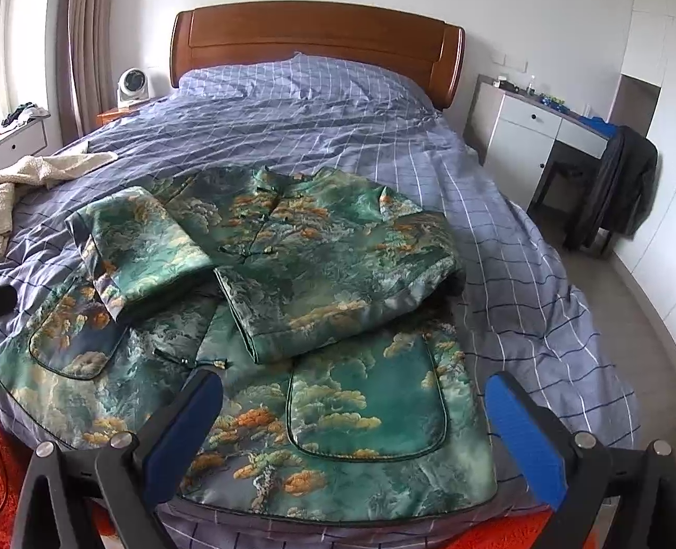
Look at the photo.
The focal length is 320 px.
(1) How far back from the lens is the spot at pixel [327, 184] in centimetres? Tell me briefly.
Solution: Approximately 58.7 centimetres.
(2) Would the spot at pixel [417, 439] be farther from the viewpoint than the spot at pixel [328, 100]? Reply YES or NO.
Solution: NO
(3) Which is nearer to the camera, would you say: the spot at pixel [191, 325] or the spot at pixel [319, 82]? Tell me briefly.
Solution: The spot at pixel [191, 325] is nearer.
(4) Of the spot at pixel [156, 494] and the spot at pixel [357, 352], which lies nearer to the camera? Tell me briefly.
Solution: The spot at pixel [156, 494], it seems.
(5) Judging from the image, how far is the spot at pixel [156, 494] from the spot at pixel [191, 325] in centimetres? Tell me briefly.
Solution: 27.7 centimetres or so.
